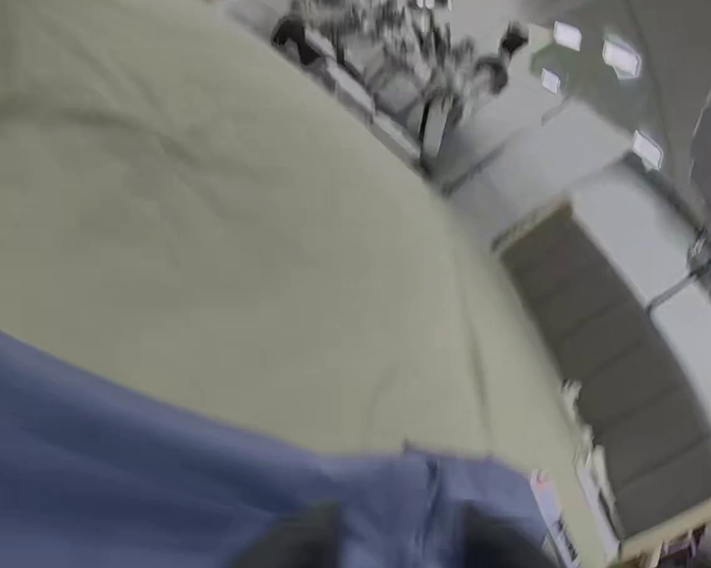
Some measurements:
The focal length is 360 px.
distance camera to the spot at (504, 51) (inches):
84.6
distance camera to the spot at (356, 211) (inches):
18.9
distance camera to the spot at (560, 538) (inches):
12.7
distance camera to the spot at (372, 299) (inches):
14.1
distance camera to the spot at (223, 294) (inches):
8.5
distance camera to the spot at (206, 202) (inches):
10.1
